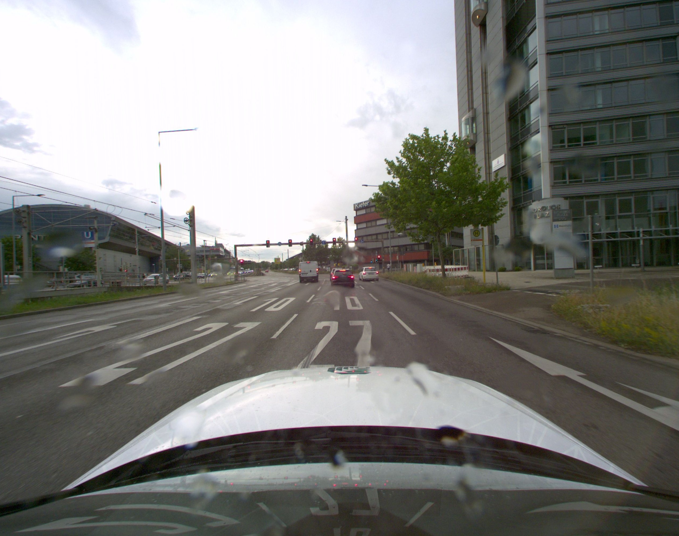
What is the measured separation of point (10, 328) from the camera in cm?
729

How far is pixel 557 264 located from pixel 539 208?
10656 mm

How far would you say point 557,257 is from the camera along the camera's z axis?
54.2 feet

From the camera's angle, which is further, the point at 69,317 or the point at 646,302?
the point at 69,317

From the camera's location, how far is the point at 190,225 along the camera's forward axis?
23.6m

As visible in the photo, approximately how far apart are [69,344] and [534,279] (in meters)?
21.6

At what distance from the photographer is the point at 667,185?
75.0 feet

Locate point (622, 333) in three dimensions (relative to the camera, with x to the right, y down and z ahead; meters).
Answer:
(5.39, 1.23, 4.82)

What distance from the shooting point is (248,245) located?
38.6 meters

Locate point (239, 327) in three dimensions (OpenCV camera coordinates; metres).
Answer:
(-2.63, 1.55, 6.91)

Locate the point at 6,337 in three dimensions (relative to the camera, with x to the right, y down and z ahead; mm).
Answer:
(-7939, 1623, 6361)

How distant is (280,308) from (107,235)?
250ft

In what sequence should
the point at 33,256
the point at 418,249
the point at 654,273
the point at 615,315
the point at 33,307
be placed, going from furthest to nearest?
the point at 418,249 > the point at 33,256 > the point at 654,273 > the point at 33,307 > the point at 615,315

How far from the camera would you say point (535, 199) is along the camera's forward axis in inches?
1043

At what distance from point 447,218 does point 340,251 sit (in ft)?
167

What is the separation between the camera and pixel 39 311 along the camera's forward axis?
10.0 meters

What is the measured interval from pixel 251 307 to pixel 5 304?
33.7ft

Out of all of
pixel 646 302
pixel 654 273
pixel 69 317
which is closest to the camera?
pixel 646 302

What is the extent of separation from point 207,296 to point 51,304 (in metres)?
5.98

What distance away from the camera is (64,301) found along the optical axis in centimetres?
1179

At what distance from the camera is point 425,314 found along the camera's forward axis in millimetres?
8015

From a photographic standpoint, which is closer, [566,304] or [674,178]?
[566,304]

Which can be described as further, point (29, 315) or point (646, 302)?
point (29, 315)
